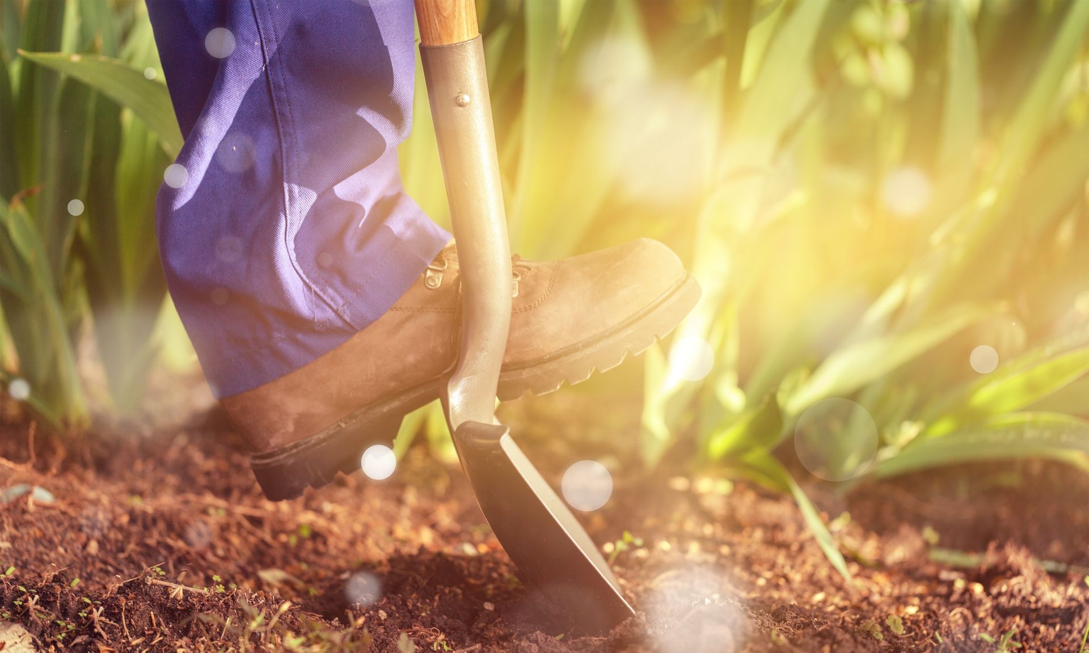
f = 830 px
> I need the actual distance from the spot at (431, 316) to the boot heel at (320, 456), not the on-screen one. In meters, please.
0.117 meters
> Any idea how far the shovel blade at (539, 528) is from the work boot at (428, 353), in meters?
0.129 meters
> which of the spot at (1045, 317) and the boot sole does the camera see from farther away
the spot at (1045, 317)
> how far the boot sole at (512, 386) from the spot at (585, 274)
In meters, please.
0.086 meters
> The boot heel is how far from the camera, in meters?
0.539 meters
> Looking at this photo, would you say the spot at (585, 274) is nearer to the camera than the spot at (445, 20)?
no
